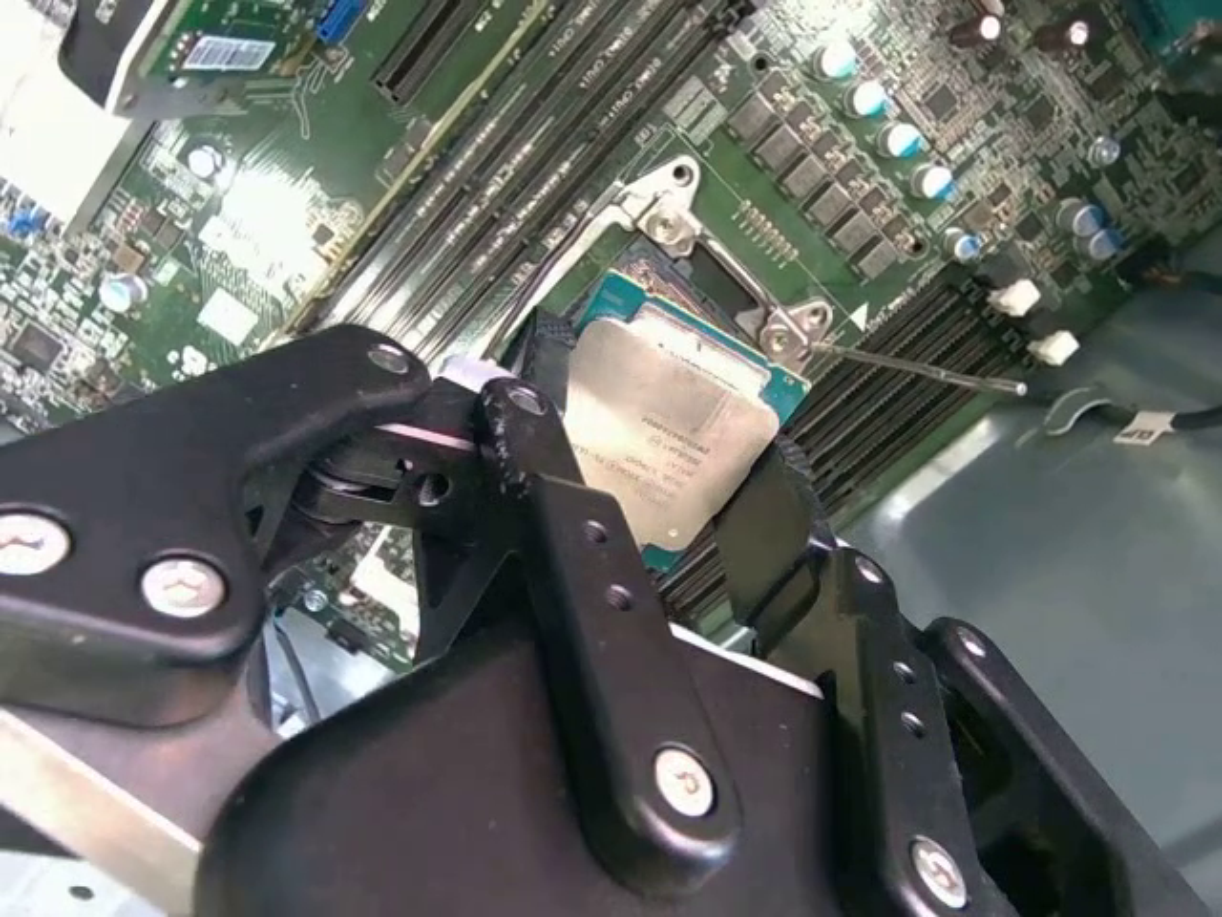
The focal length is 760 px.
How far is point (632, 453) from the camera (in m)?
0.145
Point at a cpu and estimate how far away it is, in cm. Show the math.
Position in the image: (673, 432)
Endpoints: (571, 354), (740, 483)
Apparent span = sqrt((740 - 571)**2 + (483 - 354)**2) = 213 px
Physical span ~ 4.2 cm
Distance from the camera = focal length * physical span / apparent span = 760 * 4.2 / 213 = 15.0 cm
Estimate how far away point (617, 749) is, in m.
0.063
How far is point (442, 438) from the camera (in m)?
0.107
